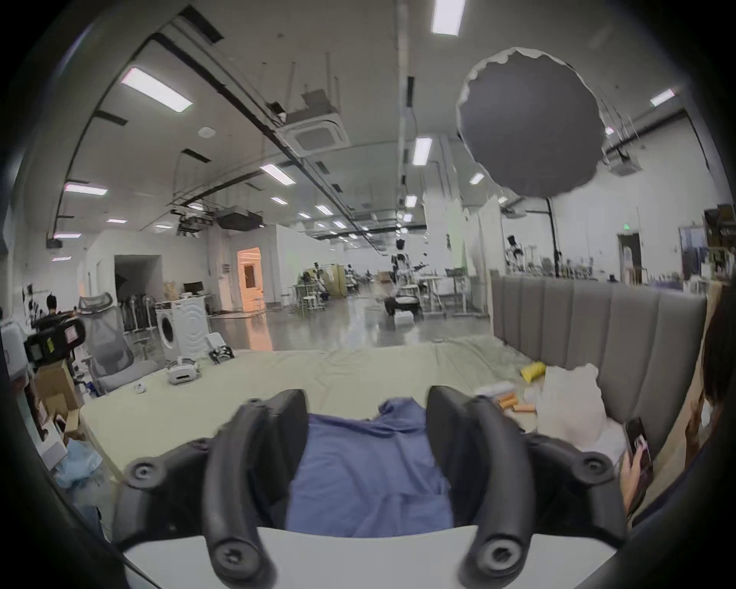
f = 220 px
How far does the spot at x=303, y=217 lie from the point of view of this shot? About 298.6 inches.
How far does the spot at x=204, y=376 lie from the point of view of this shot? About 34.2 inches.
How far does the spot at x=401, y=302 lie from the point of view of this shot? About 166.4 inches.
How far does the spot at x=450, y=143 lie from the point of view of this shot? About 221.6 inches.
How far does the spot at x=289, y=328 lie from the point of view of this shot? About 166.1 inches.
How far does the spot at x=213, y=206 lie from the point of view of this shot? About 240.6 inches.
